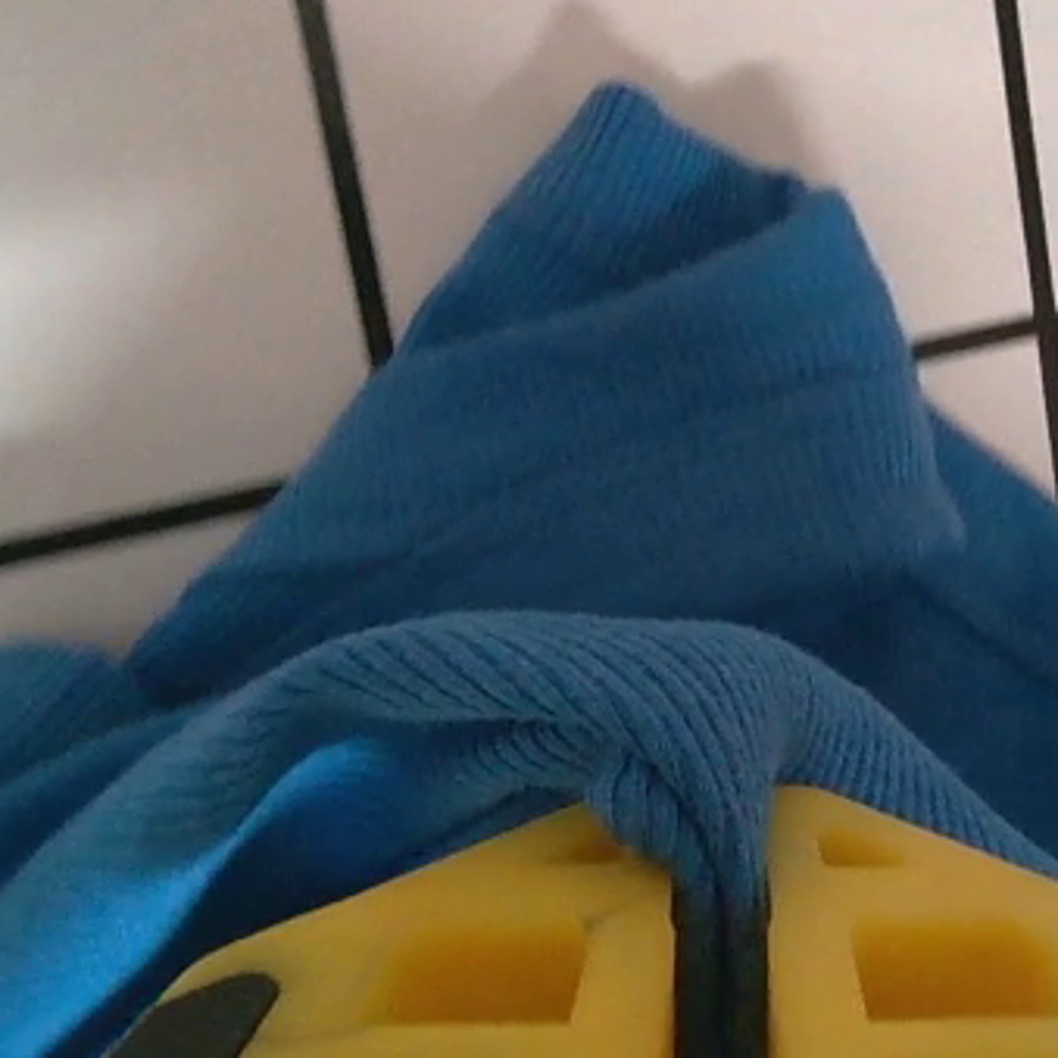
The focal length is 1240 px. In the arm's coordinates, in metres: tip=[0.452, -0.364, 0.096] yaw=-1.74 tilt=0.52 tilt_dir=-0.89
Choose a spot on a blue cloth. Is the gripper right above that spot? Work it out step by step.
Blue cloth: at (647, 450)
Spot straight below the gripper: (530, 633)
Gap right in the image ≈ 0.016 m
Gap up in the image ≈ 0.022 m
Image right, in the arm's axes = (cos(yaw), sin(yaw)) = (cos(-1.74), sin(-1.74)) = (-0.168, -0.986)
Image up, in the arm's axes = (-sin(yaw), cos(yaw)) = (0.986, -0.168)
Move = gap right · image right + gap up · image up = 0.016 · (-0.168, -0.986) + 0.022 · (0.986, -0.168) = (0.019, -0.019) m
Target = tip + move = (0.452, -0.364) + (0.019, -0.019) = (0.471, -0.383) m
Distance to move = √(0.019² + (-0.019)²) = 0.027 m
Lined up (within 0.02 m)? 0.027 ≥ 0.02, so no
